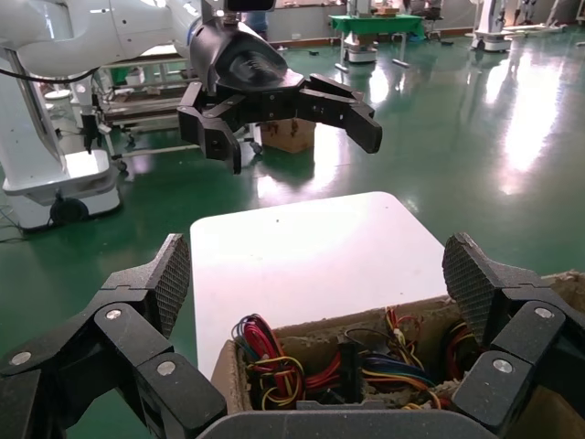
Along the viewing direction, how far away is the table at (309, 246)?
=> Approximately 94.2 centimeters.
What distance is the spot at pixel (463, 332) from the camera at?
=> It's roughly 41.0 centimeters from the lens.
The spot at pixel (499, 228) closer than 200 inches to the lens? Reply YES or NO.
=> YES
